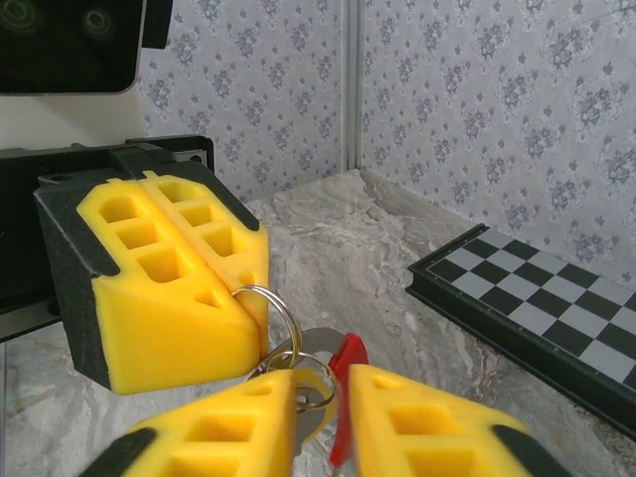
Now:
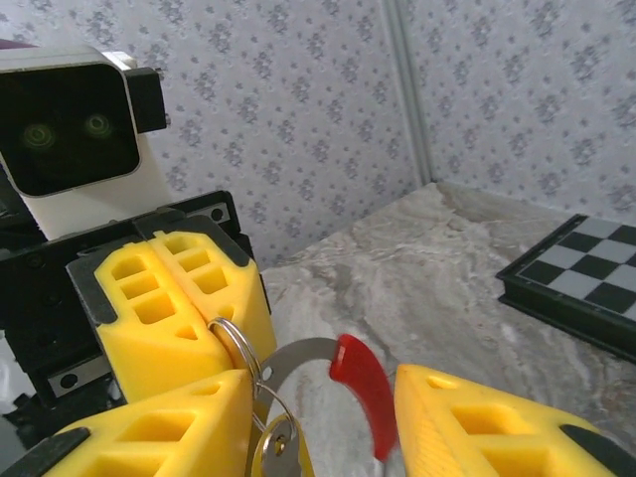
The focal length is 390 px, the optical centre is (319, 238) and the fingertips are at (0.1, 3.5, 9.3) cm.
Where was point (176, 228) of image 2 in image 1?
[169, 171]
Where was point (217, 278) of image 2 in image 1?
[222, 239]
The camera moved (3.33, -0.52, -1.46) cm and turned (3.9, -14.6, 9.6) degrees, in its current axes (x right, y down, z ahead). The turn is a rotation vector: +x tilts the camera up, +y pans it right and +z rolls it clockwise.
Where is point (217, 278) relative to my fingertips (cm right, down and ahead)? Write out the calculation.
In image 1: (222, 239)
Lens distortion: small
Corrected for the turn = (222, 239) rotated by (-3.9, 14.6, -9.6) degrees = (326, 273)
Shift in x = 326 − 217 = 109 px
Pixels from centre = 326 − 319 = 7 px
Depth = (focal length × move right − pixels from centre × move ahead) / shift = (390 × 3.33 − 7 × (-1.46)) / 109 = (1298.7 − (-10.22)) / 109 = 1308.92 / 109 = 12.0 cm
Right of the camera = (x − centre x) × depth / focal length = (217 − 319) × 12.0 / 390 = -3.1 cm
Down from the camera = (y − centre y) × depth / focal length = (278 − 238) × 12.0 / 390 = 1.2 cm
Offset = (right, down, depth) − fingertips = (-3.1, 1.2, 12.0) − (0.1, 3.5, 9.3) = (-3.2, -2.3, 2.7) cm
Between the fingers? no
